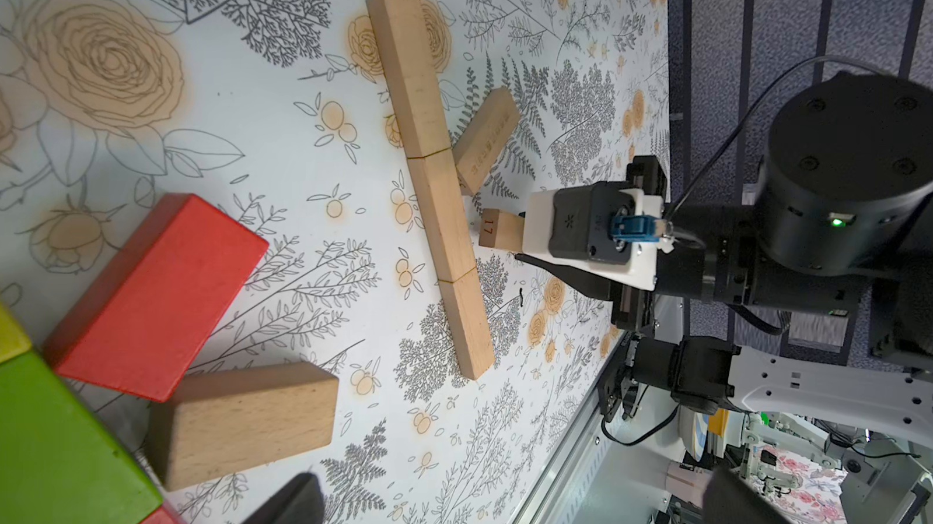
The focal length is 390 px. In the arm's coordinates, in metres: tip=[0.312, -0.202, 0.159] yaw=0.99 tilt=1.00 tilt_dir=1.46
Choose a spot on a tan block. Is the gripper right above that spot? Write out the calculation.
Tan block: pixel (238, 418)
Spot straight below the gripper: (286, 387)
Gap right in the image ≈ -0.018 m
Gap up in the image ≈ -0.006 m
Image right, in the arm's axes = (cos(yaw), sin(yaw)) = (cos(0.99), sin(0.99)) = (0.549, 0.836)
Image up, in the arm's axes = (-sin(yaw), cos(yaw)) = (-0.836, 0.549)
Move = gap right * image right + gap up * image up = -0.018 * (0.549, 0.836) + (-0.006) * (-0.836, 0.549) = (-0.005, -0.018) m
New position = tip + move = (0.312, -0.202) + (-0.005, -0.018) = (0.307, -0.220) m
Distance to move = sqrt((-0.005)^2 + (-0.018)^2) = 0.019 m
Lined up (within 0.02 m)? 0.019 < 0.02, so yes
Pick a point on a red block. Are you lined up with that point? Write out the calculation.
Red block: pixel (125, 343)
Spot straight below the gripper: (286, 387)
Gap right in the image ≈ -0.048 m
Gap up in the image ≈ 0.027 m
Image right, in the arm's axes = (cos(yaw), sin(yaw)) = (cos(0.99), sin(0.99)) = (0.549, 0.836)
Image up, in the arm's axes = (-sin(yaw), cos(yaw)) = (-0.836, 0.549)
Move = gap right * image right + gap up * image up = -0.048 * (0.549, 0.836) + 0.027 * (-0.836, 0.549) = (-0.049, -0.025) m
New position = tip + move = (0.312, -0.202) + (-0.049, -0.025) = (0.263, -0.227) m
Distance to move = sqrt((-0.049)^2 + (-0.025)^2) = 0.055 m
Lined up (within 0.02 m)? 0.055 >= 0.02, so no
